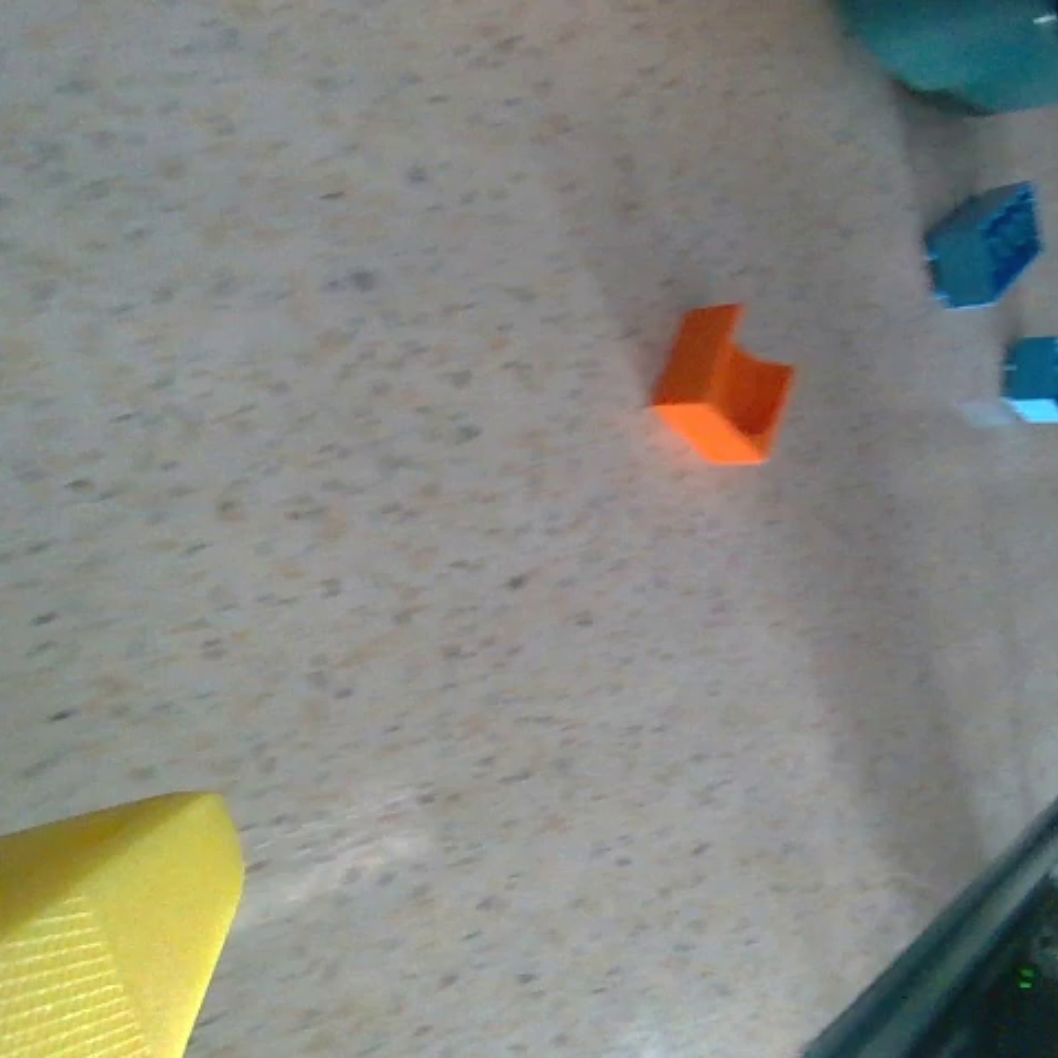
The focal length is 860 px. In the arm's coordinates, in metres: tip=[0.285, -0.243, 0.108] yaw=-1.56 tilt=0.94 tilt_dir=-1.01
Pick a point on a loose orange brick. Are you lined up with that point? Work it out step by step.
Loose orange brick: at (724, 386)
Going straight down, the gripper lands at: (261, 698)
Gap right in the image ~ 0.119 m
Gap up in the image ~ 0.068 m
Image right, in the arm's axes = (cos(yaw), sin(yaw)) = (cos(-1.56), sin(-1.56)) = (0.011, -1.000)
Image up, in the arm's axes = (-sin(yaw), cos(yaw)) = (1.000, 0.011)
Move = gap right * image right + gap up * image up = 0.119 * (0.011, -1.000) + 0.068 * (1.000, 0.011) = (0.069, -0.118) m
New position = tip + move = (0.285, -0.243) + (0.069, -0.118) = (0.354, -0.361) m
Distance to move = sqrt(0.069**2 + (-0.118)**2) = 0.137 m
Lined up (within 0.02 m)? 0.137 >= 0.02, so no
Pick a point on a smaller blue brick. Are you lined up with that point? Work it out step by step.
Smaller blue brick: at (1039, 375)
Going straight down, the gripper lands at: (261, 698)
Gap right in the image ~ 0.354 m
Gap up in the image ~ 0.095 m
Image right, in the arm's axes = (cos(yaw), sin(yaw)) = (cos(-1.56), sin(-1.56)) = (0.011, -1.000)
Image up, in the arm's axes = (-sin(yaw), cos(yaw)) = (1.000, 0.011)
Move = gap right * image right + gap up * image up = 0.354 * (0.011, -1.000) + 0.095 * (1.000, 0.011) = (0.099, -0.353) m
New position = tip + move = (0.285, -0.243) + (0.099, -0.353) = (0.384, -0.596) m
Distance to move = sqrt(0.099**2 + (-0.353)**2) = 0.367 m
Lined up (within 0.02 m)? 0.367 >= 0.02, so no
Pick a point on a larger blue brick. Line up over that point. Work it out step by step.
Larger blue brick: at (981, 243)
Going straight down, the gripper lands at: (261, 698)
Gap right in the image ~ 0.261 m
Gap up in the image ~ 0.134 m
Image right, in the arm's axes = (cos(yaw), sin(yaw)) = (cos(-1.56), sin(-1.56)) = (0.011, -1.000)
Image up, in the arm's axes = (-sin(yaw), cos(yaw)) = (1.000, 0.011)
Move = gap right * image right + gap up * image up = 0.261 * (0.011, -1.000) + 0.134 * (1.000, 0.011) = (0.137, -0.260) m
New position = tip + move = (0.285, -0.243) + (0.137, -0.260) = (0.422, -0.503) m
Distance to move = sqrt(0.137**2 + (-0.260)**2) = 0.294 m
Lined up before moving (within 0.02 m)? 0.294 >= 0.02, so no
